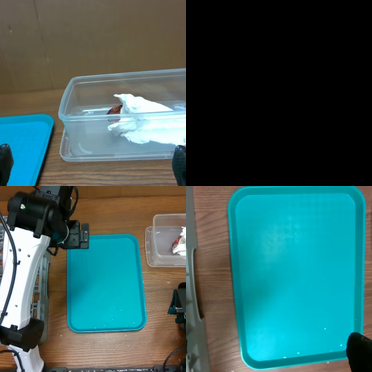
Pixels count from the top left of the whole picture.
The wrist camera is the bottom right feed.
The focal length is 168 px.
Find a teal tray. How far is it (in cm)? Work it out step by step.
Pixel: (298, 263)
Endpoints: (232, 278), (364, 278)
Apparent size = 364 - 232 = 132 px
Real size: about 30.6 cm
Distance from the camera = focal length * real size / apparent size = 168 * 30.6 / 132 = 38.9 cm
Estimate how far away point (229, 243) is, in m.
0.366
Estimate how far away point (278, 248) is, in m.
0.376
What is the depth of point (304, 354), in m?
0.420
